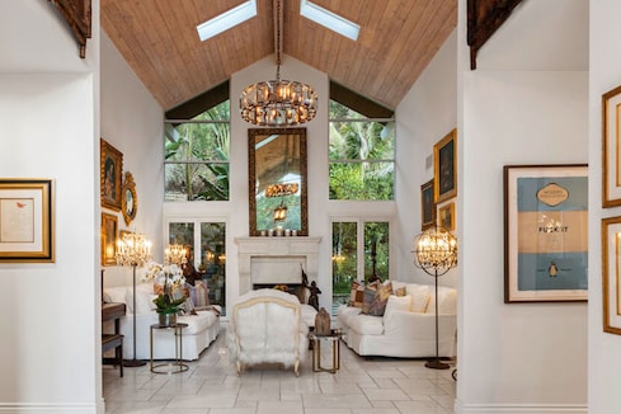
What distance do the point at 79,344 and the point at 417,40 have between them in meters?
5.92

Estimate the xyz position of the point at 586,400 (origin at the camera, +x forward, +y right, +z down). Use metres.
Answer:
(4.68, 2.08, 1.46)

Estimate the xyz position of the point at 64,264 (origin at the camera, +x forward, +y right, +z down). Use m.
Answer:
(4.61, -1.93, 0.45)

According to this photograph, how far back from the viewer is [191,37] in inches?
353

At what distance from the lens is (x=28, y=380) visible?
15.0 ft

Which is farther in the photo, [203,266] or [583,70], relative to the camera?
[203,266]

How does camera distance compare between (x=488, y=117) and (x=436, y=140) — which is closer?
(x=488, y=117)

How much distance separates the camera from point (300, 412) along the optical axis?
4921 millimetres

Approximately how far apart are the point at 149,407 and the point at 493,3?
13.6 feet

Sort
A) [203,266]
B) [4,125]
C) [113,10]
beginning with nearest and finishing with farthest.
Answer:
[4,125], [113,10], [203,266]

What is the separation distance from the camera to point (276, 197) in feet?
38.1

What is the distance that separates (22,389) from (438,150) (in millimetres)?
5996

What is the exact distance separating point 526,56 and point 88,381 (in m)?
4.11

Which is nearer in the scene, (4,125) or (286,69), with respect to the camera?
(4,125)

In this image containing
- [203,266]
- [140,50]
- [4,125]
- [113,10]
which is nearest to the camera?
[4,125]

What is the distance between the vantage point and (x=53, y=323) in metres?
4.59

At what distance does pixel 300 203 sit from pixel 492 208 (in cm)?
707

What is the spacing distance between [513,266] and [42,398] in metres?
3.78

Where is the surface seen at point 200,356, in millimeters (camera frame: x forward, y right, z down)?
(7594, -1405, 1893)

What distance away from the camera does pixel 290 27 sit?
10.2 metres

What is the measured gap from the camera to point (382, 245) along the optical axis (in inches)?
462

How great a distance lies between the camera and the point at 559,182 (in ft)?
15.7

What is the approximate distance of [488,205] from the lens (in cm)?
477
